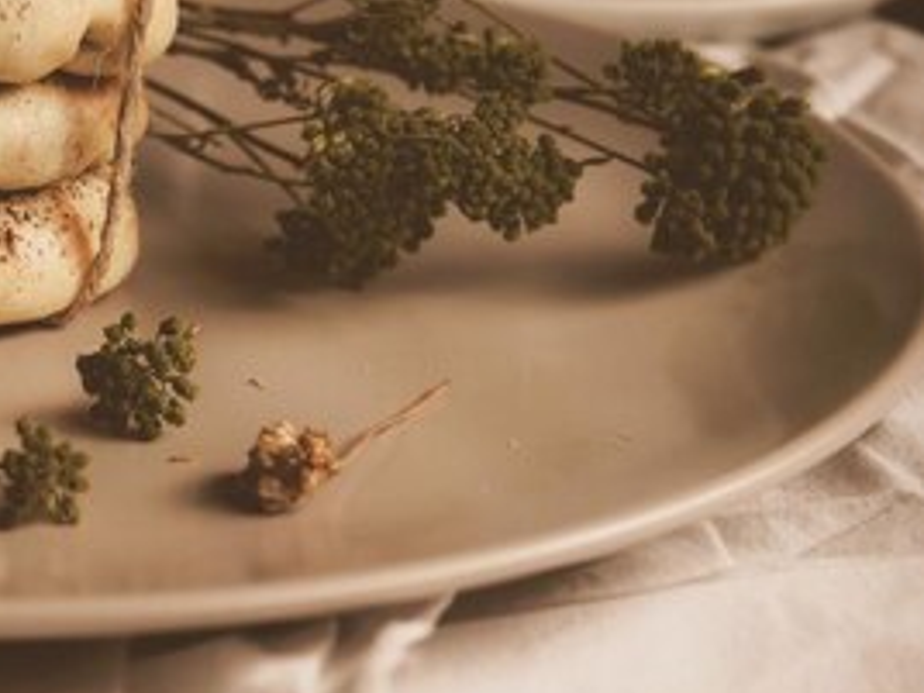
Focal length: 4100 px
Question: distance from camera to the dried flower sprig at (484,132)? Round it. Write numbers in words.
Answer: twenty-six inches

